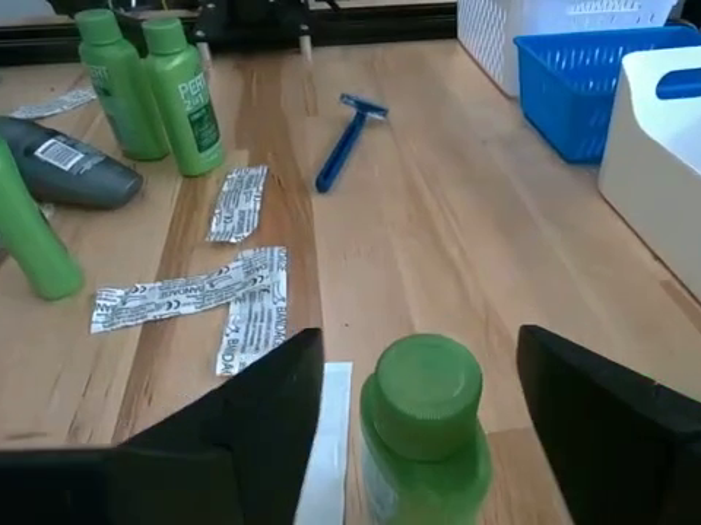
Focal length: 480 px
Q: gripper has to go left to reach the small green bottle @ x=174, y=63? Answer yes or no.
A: yes
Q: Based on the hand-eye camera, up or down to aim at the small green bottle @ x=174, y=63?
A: up
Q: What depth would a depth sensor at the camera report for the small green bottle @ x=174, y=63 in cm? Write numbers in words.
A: twenty-nine centimetres
